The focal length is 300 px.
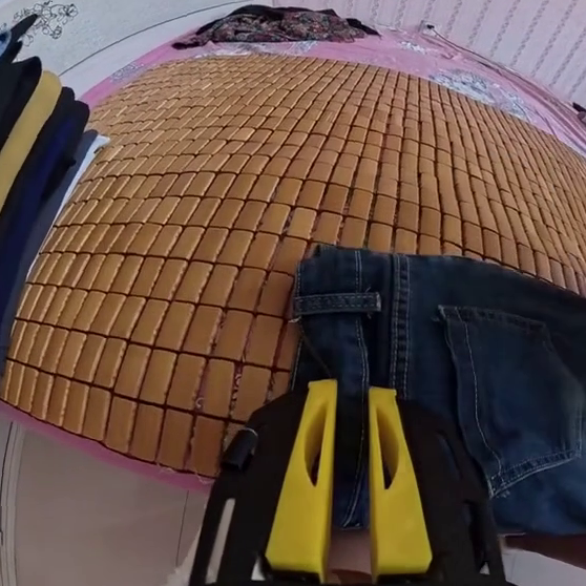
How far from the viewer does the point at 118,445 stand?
21.5 cm

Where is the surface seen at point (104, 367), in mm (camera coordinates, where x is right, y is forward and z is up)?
(-181, 250, -56)

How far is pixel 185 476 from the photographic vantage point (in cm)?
20.4

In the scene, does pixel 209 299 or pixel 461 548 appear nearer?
pixel 461 548

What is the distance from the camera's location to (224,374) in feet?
0.786

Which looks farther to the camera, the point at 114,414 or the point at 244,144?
the point at 244,144

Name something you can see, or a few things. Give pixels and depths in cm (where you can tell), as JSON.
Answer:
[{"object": "bamboo bed mat", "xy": [250, 173], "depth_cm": 38.5}, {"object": "blue jeans", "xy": [492, 394]}]

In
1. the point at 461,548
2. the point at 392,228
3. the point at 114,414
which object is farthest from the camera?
the point at 392,228

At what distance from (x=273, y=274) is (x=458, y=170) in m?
0.357

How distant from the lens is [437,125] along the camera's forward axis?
513mm

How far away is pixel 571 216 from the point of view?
41.6cm

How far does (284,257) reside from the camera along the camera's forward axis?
0.304m

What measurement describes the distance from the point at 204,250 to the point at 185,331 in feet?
0.302

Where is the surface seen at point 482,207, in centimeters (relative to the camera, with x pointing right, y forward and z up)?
(26.2, 37.3, 14.2)

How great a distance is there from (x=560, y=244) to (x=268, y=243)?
44.6 centimetres

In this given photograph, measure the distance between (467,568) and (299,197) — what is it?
0.363 m

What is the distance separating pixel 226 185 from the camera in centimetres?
37.5

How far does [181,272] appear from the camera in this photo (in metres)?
0.302
